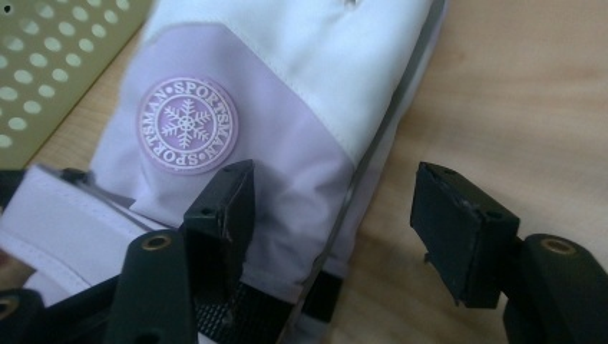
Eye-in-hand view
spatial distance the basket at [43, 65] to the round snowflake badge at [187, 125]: 205 millimeters
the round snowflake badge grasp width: 29 millimeters
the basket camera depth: 221 millimeters
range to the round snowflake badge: 95 millimeters
